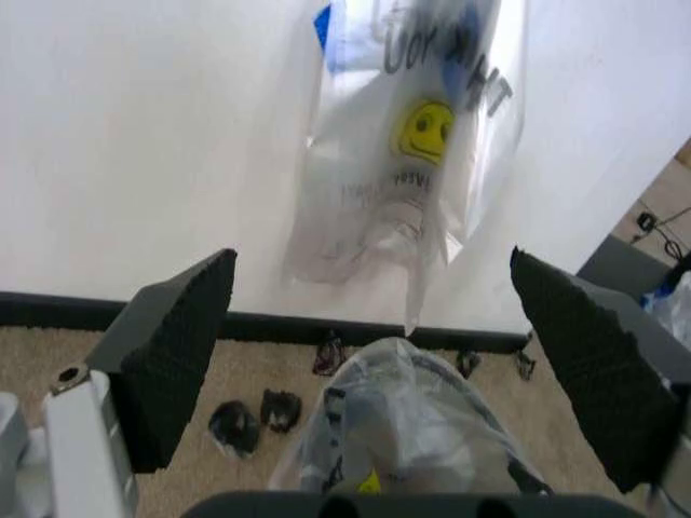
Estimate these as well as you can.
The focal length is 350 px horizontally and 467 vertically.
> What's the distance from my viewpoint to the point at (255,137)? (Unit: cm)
Roughly 42.1 cm.
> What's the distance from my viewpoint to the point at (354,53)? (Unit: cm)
About 33.2 cm.
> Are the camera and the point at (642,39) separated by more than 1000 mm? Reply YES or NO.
NO.
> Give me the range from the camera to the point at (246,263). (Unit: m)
Roughly 0.528 m from the viewpoint.
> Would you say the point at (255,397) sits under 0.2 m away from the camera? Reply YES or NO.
NO.
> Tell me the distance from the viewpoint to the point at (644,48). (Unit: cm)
It's 46.7 cm away.
